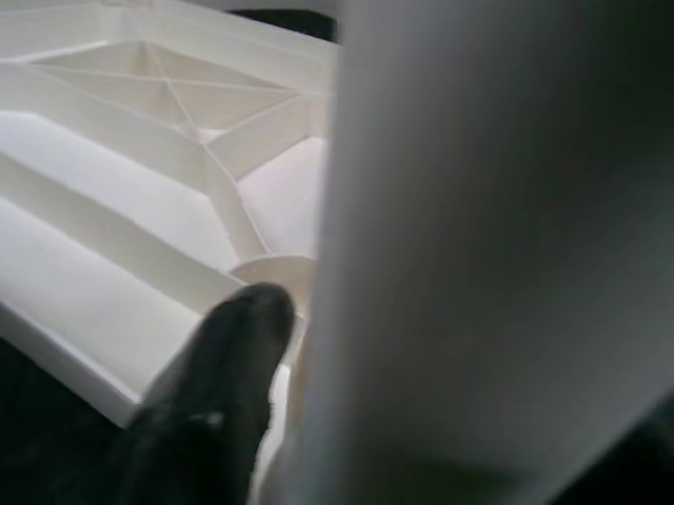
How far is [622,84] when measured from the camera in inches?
2.04

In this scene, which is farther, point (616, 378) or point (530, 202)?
point (616, 378)

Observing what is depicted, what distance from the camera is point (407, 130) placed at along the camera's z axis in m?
0.079

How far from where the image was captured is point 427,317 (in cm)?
6.9

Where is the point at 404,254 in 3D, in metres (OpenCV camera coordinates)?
(0.011, 0.001, 0.070)

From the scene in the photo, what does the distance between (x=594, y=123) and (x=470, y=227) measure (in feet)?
0.067

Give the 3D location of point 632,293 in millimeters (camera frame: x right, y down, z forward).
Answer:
(44, 7, 63)

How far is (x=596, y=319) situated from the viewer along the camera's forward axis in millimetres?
69

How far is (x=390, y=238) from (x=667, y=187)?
4.0cm

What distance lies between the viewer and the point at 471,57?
65 millimetres

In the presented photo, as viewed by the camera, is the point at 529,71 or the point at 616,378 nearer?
the point at 529,71

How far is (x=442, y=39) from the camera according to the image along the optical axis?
0.074 metres

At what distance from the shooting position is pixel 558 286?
63 mm

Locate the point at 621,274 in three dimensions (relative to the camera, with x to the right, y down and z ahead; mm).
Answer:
(41, 4, 60)

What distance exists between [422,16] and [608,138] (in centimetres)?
4.4

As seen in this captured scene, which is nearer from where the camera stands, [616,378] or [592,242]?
[592,242]

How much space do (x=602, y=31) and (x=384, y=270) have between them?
0.153 ft

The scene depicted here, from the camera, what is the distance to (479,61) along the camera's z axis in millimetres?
63

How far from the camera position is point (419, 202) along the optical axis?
71 millimetres
